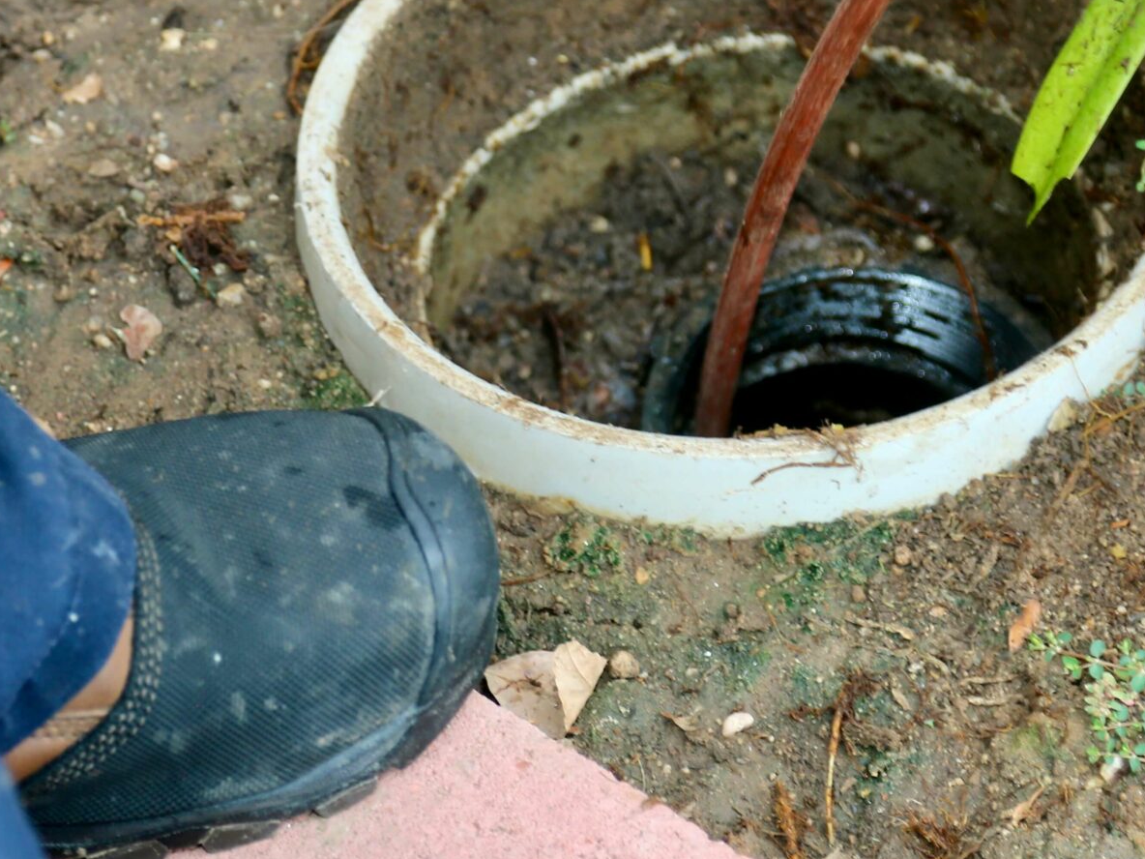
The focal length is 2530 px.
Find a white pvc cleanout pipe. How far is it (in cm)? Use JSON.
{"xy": [624, 452], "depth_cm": 84.8}
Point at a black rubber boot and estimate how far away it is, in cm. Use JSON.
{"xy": [277, 628], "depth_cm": 74.9}
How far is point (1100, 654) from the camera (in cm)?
82.8
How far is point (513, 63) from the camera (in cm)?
104.9
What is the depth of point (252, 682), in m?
0.741
